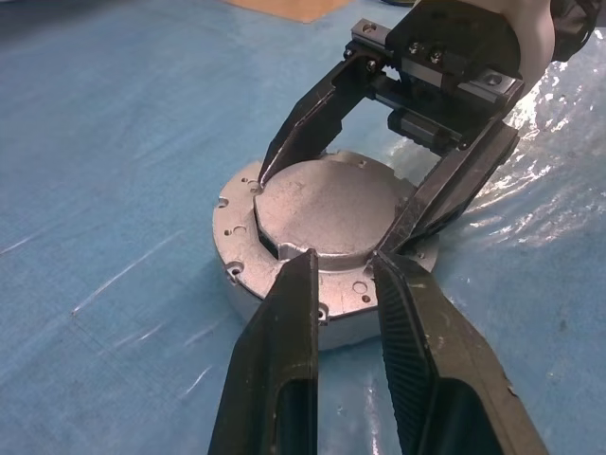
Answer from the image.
Which object has the greater depth, the spot at x=188, y=388 or the spot at x=476, y=335?
The spot at x=188, y=388 is deeper.
Tell me how far into the scene the spot at x=558, y=427 sits, measured from the camera. Answer in centimeters.
The camera is 13.8 centimeters from the spot at x=558, y=427.
Depth reading at the spot at x=344, y=367 in centimeters?
Its depth is about 15.3 centimeters.
What's the z-distance of the spot at x=193, y=412 from the camera in centimeters?
Roughly 14.1 centimeters.
What is the direct line distance between the spot at x=193, y=412 and the spot at x=164, y=231 in centimeters?
I get 9.8 centimeters.
The spot at x=164, y=231 vs the spot at x=273, y=354, which is nearer the lens?
It looks like the spot at x=273, y=354 is nearer.
